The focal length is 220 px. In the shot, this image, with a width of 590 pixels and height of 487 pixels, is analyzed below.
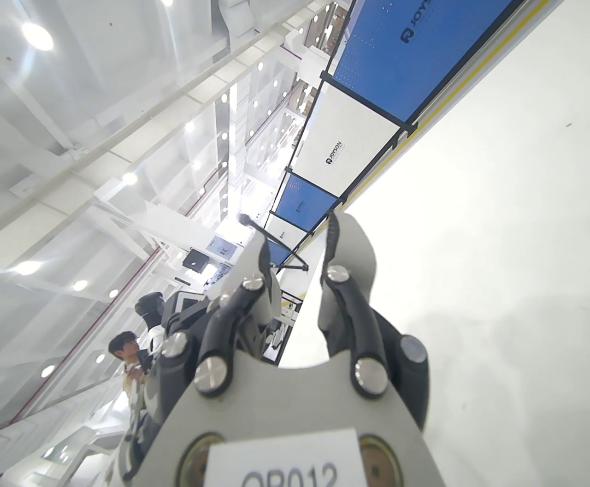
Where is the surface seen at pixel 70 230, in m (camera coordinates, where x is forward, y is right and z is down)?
(4.590, -5.170, -0.066)

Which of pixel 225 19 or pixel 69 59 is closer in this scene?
pixel 69 59

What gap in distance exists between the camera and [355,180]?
302.4cm

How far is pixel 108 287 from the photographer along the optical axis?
20.011 ft

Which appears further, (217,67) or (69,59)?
(217,67)

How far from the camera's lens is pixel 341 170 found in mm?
2966

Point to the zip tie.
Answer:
(281, 246)

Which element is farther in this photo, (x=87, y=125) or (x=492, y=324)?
(x=87, y=125)

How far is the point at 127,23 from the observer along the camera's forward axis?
4.007 meters

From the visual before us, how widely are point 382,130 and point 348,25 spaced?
98.2 cm

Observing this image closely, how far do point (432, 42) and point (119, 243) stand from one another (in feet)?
25.194

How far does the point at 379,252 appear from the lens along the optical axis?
362 millimetres

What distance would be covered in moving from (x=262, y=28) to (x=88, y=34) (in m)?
4.724

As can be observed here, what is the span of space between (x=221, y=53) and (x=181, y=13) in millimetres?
1448

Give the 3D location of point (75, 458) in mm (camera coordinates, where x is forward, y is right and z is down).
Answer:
(4838, -5475, 5469)

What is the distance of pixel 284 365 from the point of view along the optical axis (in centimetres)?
51.5

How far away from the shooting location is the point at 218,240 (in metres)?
5.185

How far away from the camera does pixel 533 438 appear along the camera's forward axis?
0.108m
